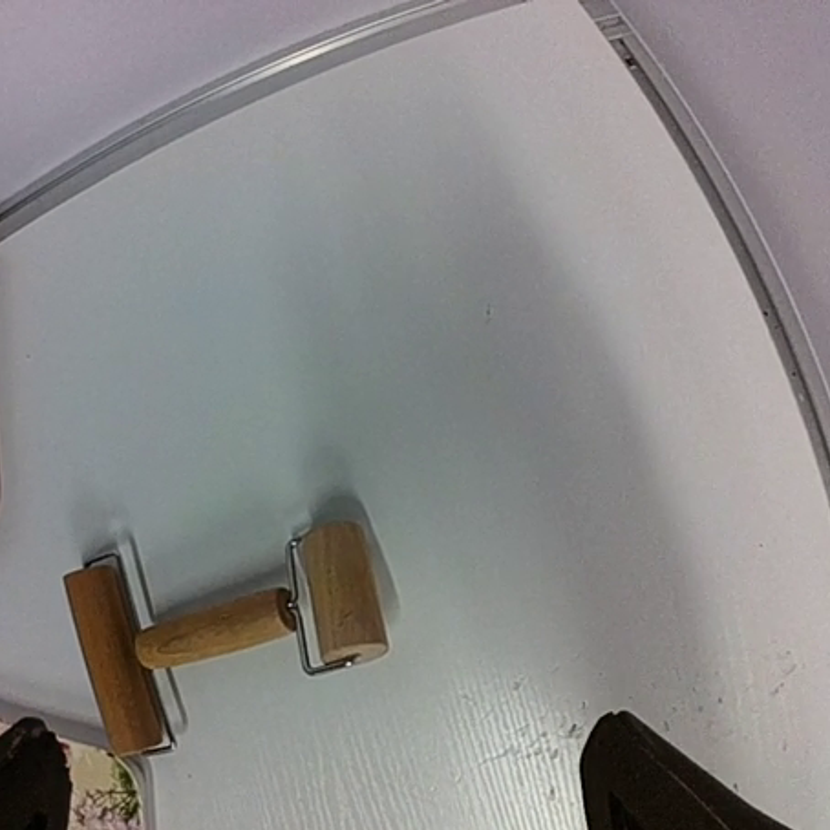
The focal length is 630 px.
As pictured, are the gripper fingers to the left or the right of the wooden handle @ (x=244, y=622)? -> right
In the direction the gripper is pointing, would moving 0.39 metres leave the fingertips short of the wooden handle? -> No
